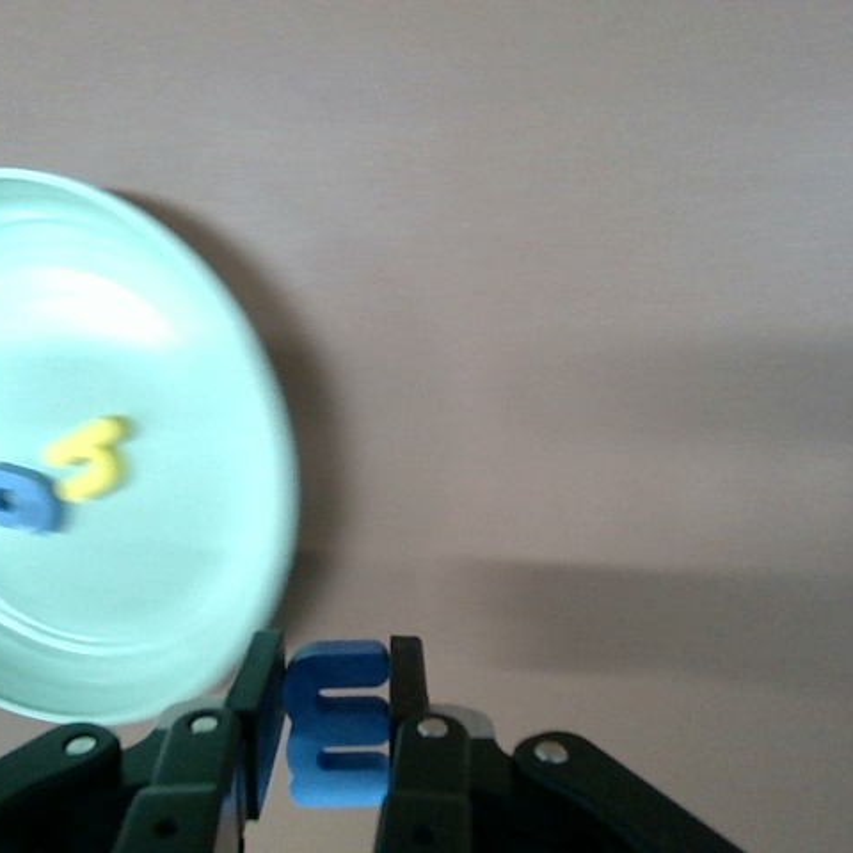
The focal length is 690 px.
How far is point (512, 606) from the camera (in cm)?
23.6
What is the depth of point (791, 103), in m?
0.188
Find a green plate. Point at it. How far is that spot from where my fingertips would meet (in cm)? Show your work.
Where the fingertips would meet: at (335, 694), depth ≈ 16.4 cm
Green plate: at (4, 310), depth ≈ 25.2 cm
Ahead = object depth − fingertip depth = 25.2 − 16.4 = 8.8 cm
Right of the fingertips ≈ -12.8 cm
Down from the fingertips ≈ -10.8 cm
Distance = √(ahead² + right² + down²) = √(8.8² + (-12.8)² + (-10.8)²) = 18.9 cm
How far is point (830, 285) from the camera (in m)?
0.195
